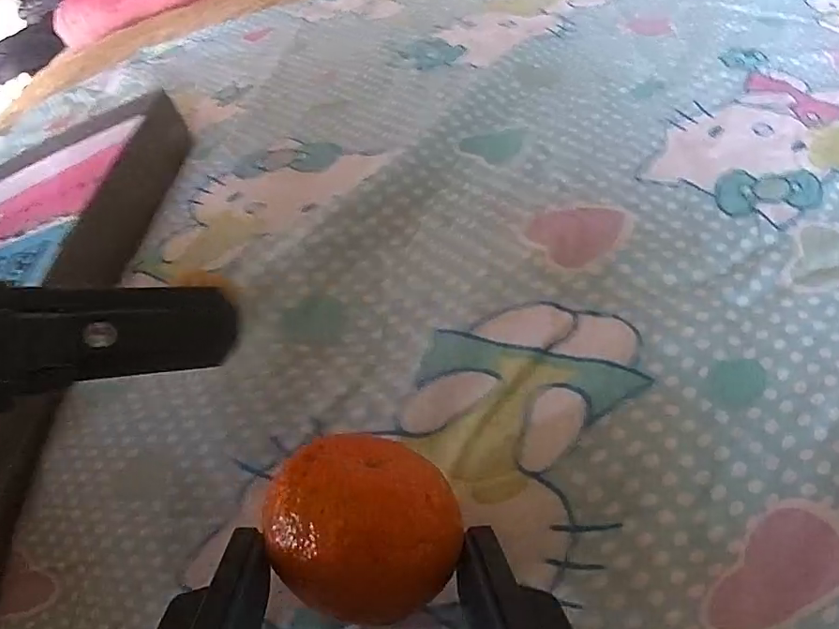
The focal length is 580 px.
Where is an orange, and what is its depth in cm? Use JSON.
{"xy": [364, 531], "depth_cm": 10.4}
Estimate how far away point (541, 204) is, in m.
0.182
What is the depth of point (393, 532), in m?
0.105
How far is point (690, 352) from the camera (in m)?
0.134
